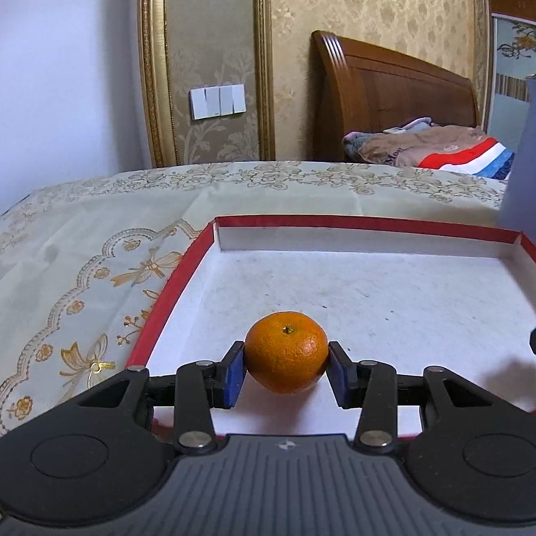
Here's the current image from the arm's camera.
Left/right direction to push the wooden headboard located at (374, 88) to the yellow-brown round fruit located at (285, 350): left.
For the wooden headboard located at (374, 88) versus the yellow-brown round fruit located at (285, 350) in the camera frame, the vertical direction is up.
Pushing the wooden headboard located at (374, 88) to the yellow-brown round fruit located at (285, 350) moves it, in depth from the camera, closer
